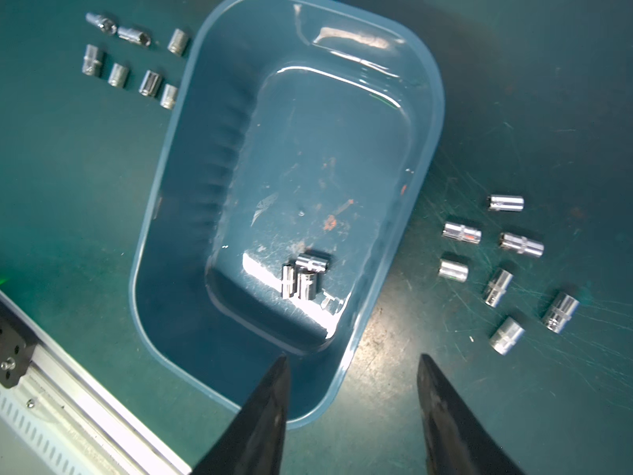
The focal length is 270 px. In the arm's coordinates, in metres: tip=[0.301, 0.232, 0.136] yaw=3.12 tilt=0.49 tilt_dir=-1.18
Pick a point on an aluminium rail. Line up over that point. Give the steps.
Aluminium rail: pixel (77, 396)
Going straight down, the gripper lands at: (369, 320)
Error right in the image ≈ -0.340 m
Error up in the image ≈ -0.133 m
Image right, in the arm's axes = (cos(yaw), sin(yaw)) = (cos(3.12), sin(3.12)) = (-1.000, 0.022)
Image up, in the arm's axes = (-sin(yaw), cos(yaw)) = (-0.022, -1.000)
Move = error right × image right + error up × image up = -0.340 × (-1.000, 0.022) + (-0.133) × (-0.022, -1.000) = (0.343, 0.126) m
Target = tip + move = (0.301, 0.232) + (0.343, 0.126) = (0.644, 0.358) m
Length of the move = √(0.343² + 0.126²) = 0.365 m
Lined up before the move (within 0.02 m)? 0.365 ≥ 0.02, so no
